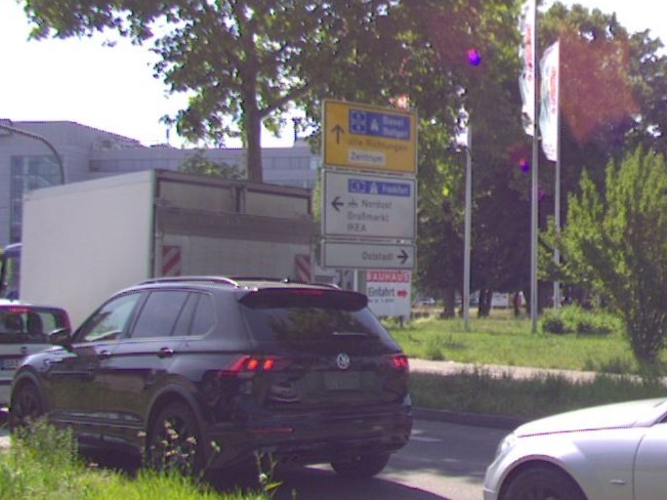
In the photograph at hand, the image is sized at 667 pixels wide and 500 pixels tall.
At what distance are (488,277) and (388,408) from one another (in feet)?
177

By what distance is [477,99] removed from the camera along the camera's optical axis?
64.6 feet

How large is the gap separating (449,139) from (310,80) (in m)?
3.25

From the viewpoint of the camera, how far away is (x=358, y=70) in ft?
74.5

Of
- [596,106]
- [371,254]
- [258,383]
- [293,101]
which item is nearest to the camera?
[258,383]

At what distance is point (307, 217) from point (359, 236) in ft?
9.77

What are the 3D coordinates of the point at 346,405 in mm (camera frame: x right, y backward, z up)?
(112, -7812, -1132)

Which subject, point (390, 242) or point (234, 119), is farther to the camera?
point (234, 119)

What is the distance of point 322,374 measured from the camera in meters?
7.75

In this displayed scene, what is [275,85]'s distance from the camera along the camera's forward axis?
24160 millimetres

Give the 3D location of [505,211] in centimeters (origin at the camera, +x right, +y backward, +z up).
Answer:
(1026, -6109, 229)

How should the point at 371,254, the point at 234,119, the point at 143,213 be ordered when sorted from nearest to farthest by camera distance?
the point at 143,213
the point at 371,254
the point at 234,119

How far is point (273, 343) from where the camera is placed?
765 centimetres

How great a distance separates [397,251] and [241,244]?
4761mm

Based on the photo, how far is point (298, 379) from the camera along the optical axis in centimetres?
768

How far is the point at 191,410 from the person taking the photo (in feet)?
25.7

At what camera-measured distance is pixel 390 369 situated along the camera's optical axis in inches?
321

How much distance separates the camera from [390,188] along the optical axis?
1905 centimetres

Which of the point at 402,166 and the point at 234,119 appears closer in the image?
the point at 402,166

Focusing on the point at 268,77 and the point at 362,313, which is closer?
the point at 362,313

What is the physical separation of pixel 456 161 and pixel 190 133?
5284mm

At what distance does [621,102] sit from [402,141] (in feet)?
131

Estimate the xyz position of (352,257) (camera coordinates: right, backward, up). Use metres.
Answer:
(0.37, -18.59, -0.13)
